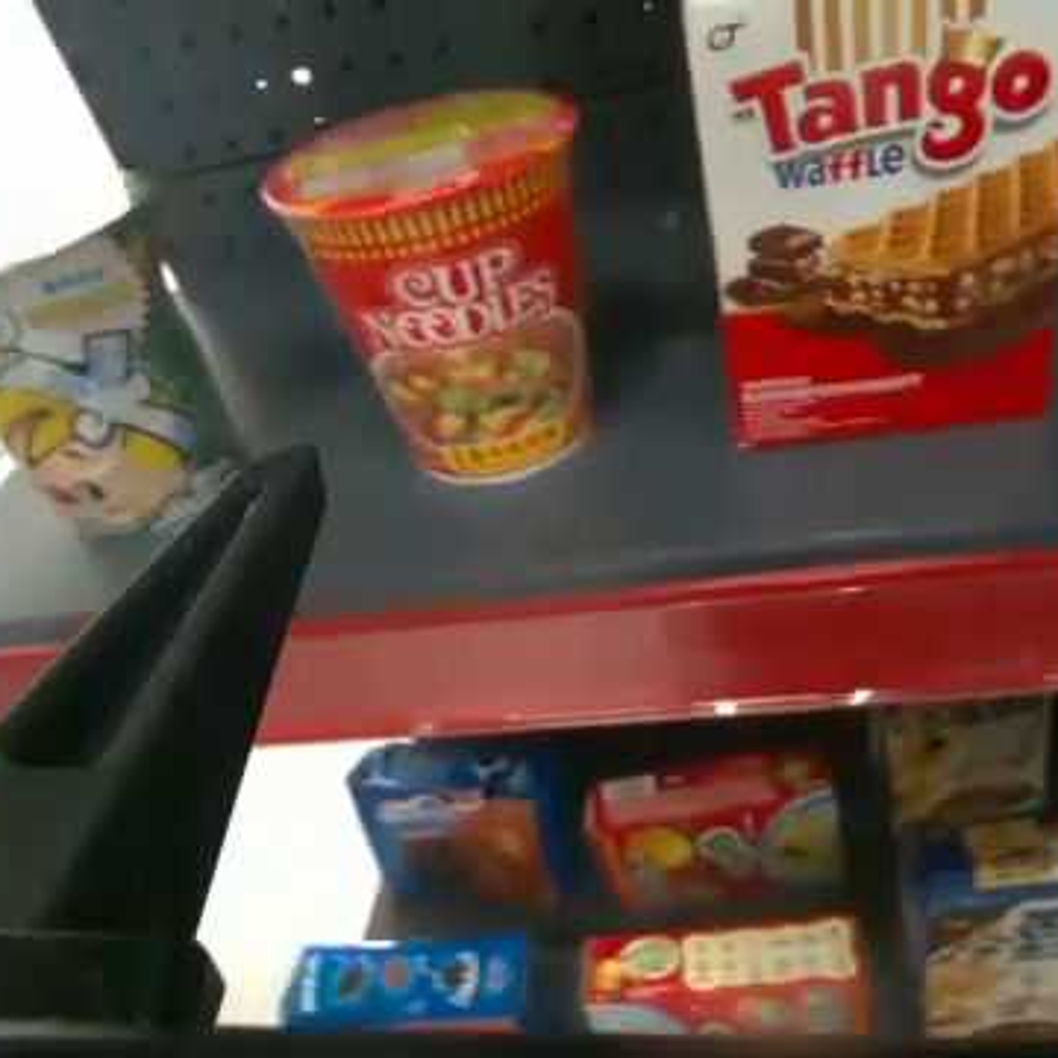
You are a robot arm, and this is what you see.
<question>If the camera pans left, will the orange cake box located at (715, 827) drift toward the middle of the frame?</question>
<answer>no</answer>
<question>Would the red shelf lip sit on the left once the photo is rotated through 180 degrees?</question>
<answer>yes</answer>
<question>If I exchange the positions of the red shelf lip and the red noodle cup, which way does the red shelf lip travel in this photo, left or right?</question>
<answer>left</answer>
